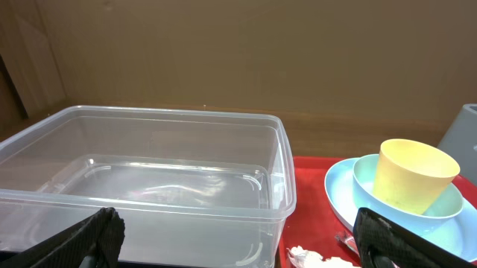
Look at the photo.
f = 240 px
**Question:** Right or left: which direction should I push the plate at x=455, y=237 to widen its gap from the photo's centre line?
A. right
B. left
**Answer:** A. right

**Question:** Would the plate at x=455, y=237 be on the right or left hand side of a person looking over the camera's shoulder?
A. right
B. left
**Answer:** A. right

